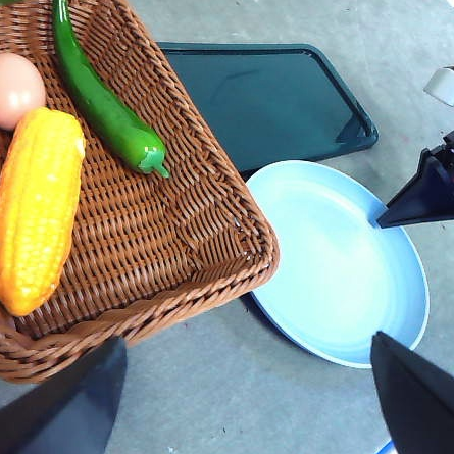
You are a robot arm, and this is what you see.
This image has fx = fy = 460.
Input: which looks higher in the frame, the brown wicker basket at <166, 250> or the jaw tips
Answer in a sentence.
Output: The brown wicker basket at <166, 250> is higher in the frame.
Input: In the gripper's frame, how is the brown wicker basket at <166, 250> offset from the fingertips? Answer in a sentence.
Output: The hand-frame displacement from the fingertips to the brown wicker basket at <166, 250> is 6.4 cm to the left, 6.1 cm down and 21.4 cm forward.
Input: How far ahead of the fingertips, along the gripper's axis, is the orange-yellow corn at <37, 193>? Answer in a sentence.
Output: The axial distance from the jaws to the orange-yellow corn at <37, 193> is 15.7 cm.
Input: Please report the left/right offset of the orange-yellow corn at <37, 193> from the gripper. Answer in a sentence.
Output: The left/right displacement of the orange-yellow corn at <37, 193> relative to the tool tip is 12.5 cm to the left.
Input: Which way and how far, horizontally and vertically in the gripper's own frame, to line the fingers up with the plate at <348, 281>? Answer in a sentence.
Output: Aligning the claw with the plate at <348, 281> in the gripper's frame takes 8.8 cm to the right and 11.6 cm down.
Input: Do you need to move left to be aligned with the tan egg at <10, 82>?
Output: Yep
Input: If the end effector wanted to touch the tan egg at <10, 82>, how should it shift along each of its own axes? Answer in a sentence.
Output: Measured from the fingertips in gripper coordinates, the tan egg at <10, 82> lies 16.0 cm to the left, 5.8 cm up and 21.9 cm forward.
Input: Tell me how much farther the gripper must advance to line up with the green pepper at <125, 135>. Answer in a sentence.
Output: The forward offset of the green pepper at <125, 135> from the gripper's fingertips along the gripper's axis is 23.8 cm.
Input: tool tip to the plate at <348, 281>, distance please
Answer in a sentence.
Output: The plate at <348, 281> lies roughly 31.2 cm from the fingertips.
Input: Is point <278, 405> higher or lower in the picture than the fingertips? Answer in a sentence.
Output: In the picture, point <278, 405> appears lower than the fingertips.
